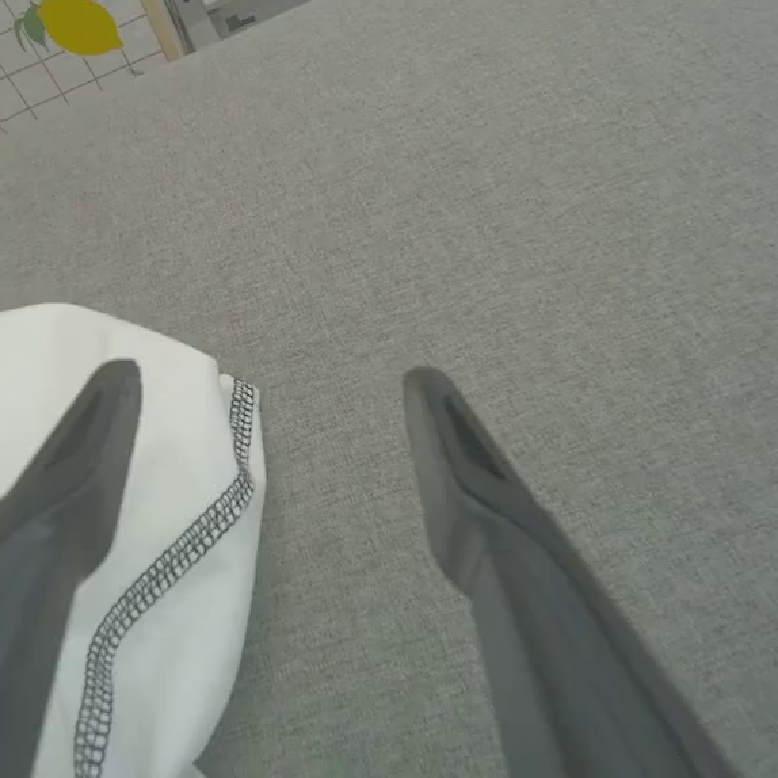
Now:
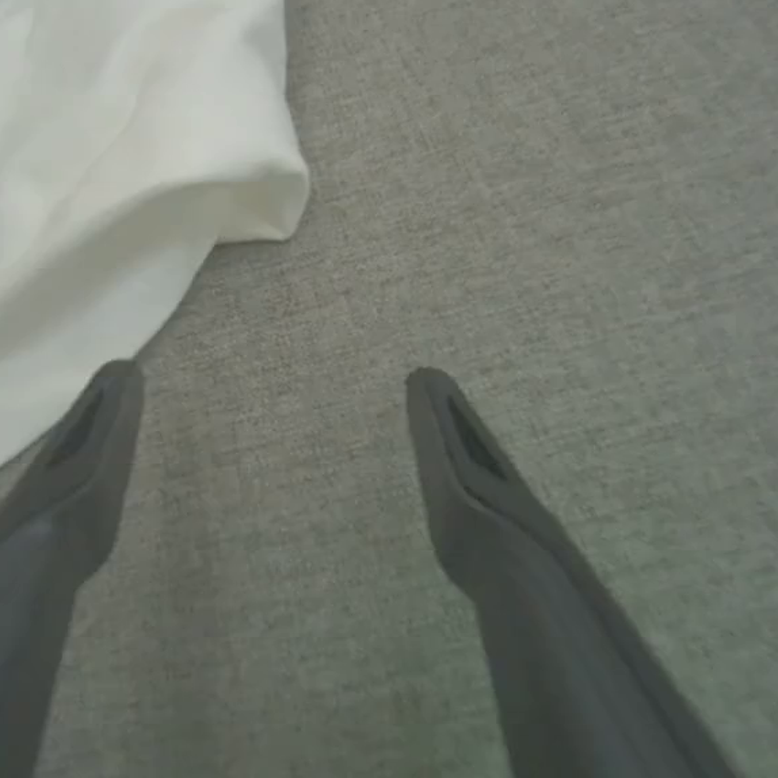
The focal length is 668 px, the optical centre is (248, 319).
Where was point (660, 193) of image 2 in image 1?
[416, 328]
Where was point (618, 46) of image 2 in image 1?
[402, 245]
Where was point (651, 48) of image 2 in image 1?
[419, 245]
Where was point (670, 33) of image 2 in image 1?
[430, 236]
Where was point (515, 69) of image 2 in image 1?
[346, 262]
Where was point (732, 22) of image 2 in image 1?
[463, 227]
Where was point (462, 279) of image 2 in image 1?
[313, 381]
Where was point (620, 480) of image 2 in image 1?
[388, 479]
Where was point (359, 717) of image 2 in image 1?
[259, 609]
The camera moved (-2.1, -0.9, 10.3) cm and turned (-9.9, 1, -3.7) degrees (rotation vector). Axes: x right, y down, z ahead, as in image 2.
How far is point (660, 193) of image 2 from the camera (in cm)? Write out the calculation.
In image 1: (416, 328)
Lens distortion: small
With the camera's turn undone = (416, 328) rotated by (9.9, -1, 3.7) degrees = (408, 223)
Disparity in x = 408 - 660 = -252 px
Pixels from centre = 408 - 248 = 160 px
Depth = (focal length * move right - pixels from centre * move ahead) / disparity = (668 * (-2.1) - 160 * 10.3) / (-252) = (-1402.8 - 1648) / (-252) = -3050.8 / (-252) = 12.1 cm
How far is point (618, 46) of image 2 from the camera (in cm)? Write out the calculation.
In image 1: (402, 245)
Lens distortion: small
With the camera's turn undone = (402, 245) rotated by (9.9, -1, 3.7) degrees = (403, 136)
Disparity in x = 403 - 618 = -215 px
Pixels from centre = 403 - 248 = 155 px
Depth = (focal length * move right - pixels from centre * move ahead) / disparity = (668 * (-2.1) - 155 * 10.3) / (-215) = (-1402.8 - 1596.5) / (-215) = -2999.3 / (-215) = 14.0 cm
